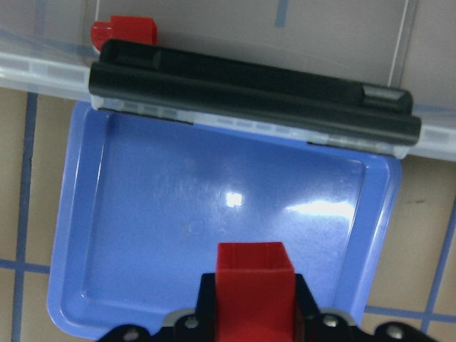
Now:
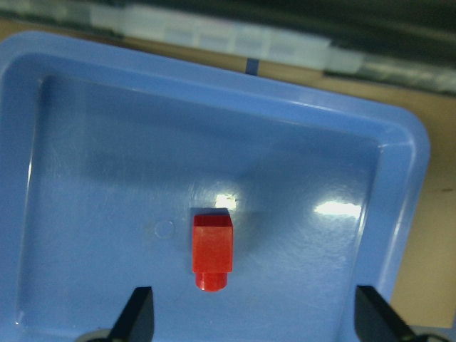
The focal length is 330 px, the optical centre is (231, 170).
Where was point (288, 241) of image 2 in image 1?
[292, 239]
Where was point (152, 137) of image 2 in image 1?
[189, 158]
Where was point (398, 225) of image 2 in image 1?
[377, 229]
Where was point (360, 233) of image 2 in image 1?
[348, 234]
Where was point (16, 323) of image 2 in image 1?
[82, 295]
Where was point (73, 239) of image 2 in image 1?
[127, 233]
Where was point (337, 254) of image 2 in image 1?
[330, 250]
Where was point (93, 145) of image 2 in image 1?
[145, 163]
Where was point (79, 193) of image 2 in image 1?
[133, 199]
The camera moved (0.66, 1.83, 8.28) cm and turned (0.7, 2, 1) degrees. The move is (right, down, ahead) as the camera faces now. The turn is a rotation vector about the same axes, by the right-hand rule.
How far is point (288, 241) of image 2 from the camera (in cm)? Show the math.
Same point in image 1: (292, 239)
Lens distortion: small
With the camera's turn undone = (292, 239) rotated by (-0.7, -2, -1) degrees = (282, 242)
Shift in x = 282 - 288 = -6 px, too small to triangulate
Depth by eye ≈ 29.0 cm
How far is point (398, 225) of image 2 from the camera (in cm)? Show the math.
Same point in image 1: (377, 229)
Lens distortion: small
With the camera's turn undone = (377, 229) rotated by (-0.7, -2, -1) degrees = (365, 230)
Shift in x = 365 - 398 = -33 px
Pixels from centre = 365 - 231 = 134 px
Depth = (focal length * move right - pixels from centre * move ahead) / shift = (330 * 0.66 - 134 * 8.28) / (-33) = (217.8 - 1109.52) / (-33) = -891.72 / (-33) = 27.0 cm
